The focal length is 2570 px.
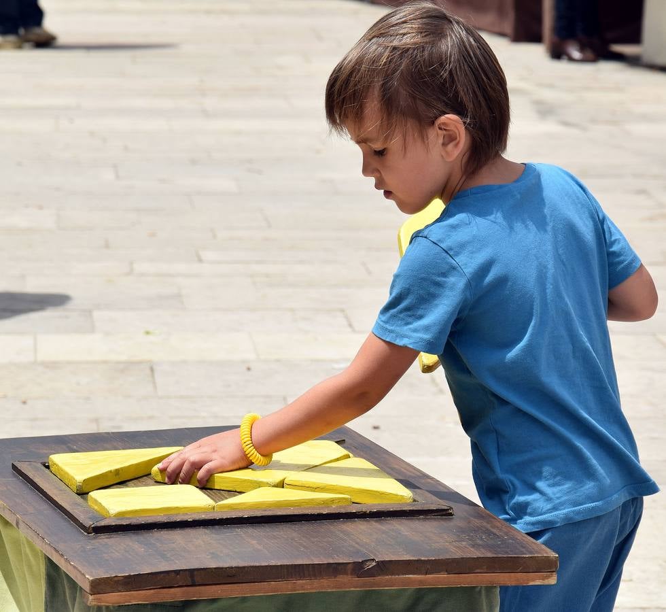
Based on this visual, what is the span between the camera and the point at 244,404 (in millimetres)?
9406

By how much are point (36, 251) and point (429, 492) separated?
949 cm

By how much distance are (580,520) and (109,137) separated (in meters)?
16.4

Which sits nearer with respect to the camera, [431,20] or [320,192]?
[431,20]

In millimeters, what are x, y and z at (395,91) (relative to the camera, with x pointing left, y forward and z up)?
(-100, 4062, 339)

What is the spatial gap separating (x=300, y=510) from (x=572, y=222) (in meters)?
0.66

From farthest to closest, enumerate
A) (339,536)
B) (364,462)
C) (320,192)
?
(320,192) > (364,462) > (339,536)

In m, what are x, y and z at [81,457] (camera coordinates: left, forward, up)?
(0.45, 4.61, -0.27)

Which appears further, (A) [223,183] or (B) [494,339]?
(A) [223,183]

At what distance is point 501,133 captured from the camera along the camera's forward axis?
166 inches

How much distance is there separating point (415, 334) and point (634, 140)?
56.6ft

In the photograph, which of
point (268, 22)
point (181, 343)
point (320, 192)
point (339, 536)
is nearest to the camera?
point (339, 536)

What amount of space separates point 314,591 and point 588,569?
65 centimetres

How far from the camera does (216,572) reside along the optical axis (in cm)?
369

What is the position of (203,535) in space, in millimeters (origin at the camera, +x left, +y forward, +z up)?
(200, 3971, -355)

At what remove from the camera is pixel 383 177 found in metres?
4.28

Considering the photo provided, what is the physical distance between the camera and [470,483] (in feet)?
26.6

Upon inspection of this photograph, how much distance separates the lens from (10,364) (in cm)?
1024

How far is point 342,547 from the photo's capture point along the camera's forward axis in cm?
390

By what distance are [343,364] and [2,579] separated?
5491 millimetres

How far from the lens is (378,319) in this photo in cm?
416

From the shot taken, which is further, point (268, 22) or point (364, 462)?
point (268, 22)

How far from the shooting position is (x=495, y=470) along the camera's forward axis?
4238 millimetres
